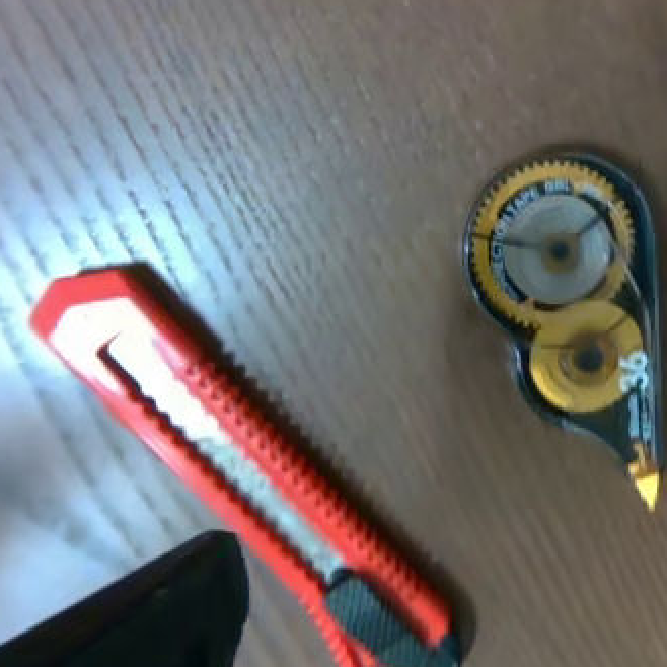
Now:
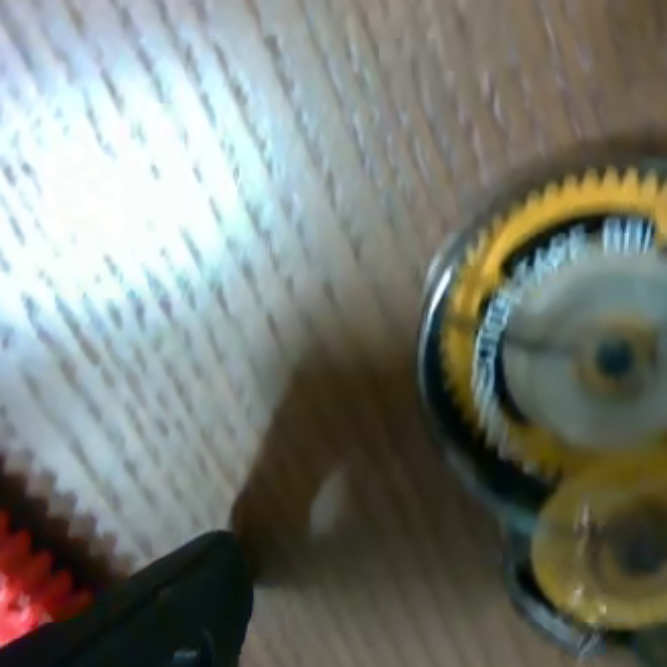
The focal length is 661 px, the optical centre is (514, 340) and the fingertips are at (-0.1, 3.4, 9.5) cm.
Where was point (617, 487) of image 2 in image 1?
[569, 323]
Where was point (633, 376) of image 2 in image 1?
[569, 258]
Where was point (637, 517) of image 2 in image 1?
[583, 339]
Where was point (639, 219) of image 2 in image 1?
[561, 180]
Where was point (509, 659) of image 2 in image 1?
[525, 456]
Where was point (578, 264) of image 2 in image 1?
[536, 204]
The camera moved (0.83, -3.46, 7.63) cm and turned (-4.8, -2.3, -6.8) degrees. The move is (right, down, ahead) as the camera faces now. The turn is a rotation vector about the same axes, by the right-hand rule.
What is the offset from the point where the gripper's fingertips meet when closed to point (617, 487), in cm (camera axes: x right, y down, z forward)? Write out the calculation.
In image 1: (569, 323)
Lens distortion: small
With the camera's turn undone = (569, 323) rotated by (4.8, 2.3, 6.8) degrees = (601, 276)
Shift in y = 276 - 487 = -211 px
Pixels from centre = 276 - 340 = -64 px
Depth = (focal length * move down - pixels from centre * move ahead) / shift = (661 * (-3.46) - (-64) * 7.63) / (-211) = (-2287.06 - (-488.32)) / (-211) = -1798.74 / (-211) = 8.5 cm
Right of the camera = (x - centre x) * depth / focal length = (617 - 514) * 8.5 / 661 = 1.3 cm
Down from the camera = (y - centre y) * depth / focal length = (487 - 340) * 8.5 / 661 = 1.9 cm
From the fingertips = (right, down, depth) - fingertips = (1.3, 1.9, 8.5) - (-0.1, 3.4, 9.5) = (1.4, -1.5, -1.0) cm
Between the fingers? maybe
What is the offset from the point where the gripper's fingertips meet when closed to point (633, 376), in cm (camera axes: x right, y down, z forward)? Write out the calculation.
In image 1: (569, 258)
Lens distortion: small
With the camera's turn undone = (569, 258) rotated by (4.8, 2.3, 6.8) degrees = (610, 210)
Shift in y = 210 - 376 = -166 px
Pixels from centre = 210 - 340 = -130 px
Depth = (focal length * move down - pixels from centre * move ahead) / shift = (661 * (-3.46) - (-130) * 7.63) / (-166) = (-2287.06 - (-991.9)) / (-166) = -1295.16 / (-166) = 7.8 cm
Right of the camera = (x - centre x) * depth / focal length = (633 - 514) * 7.8 / 661 = 1.4 cm
Down from the camera = (y - centre y) * depth / focal length = (376 - 340) * 7.8 / 661 = 0.4 cm
From the fingertips = (right, down, depth) - fingertips = (1.4, 0.4, 7.8) - (-0.1, 3.4, 9.5) = (1.5, -3.0, -1.7) cm
Between the fingers? no
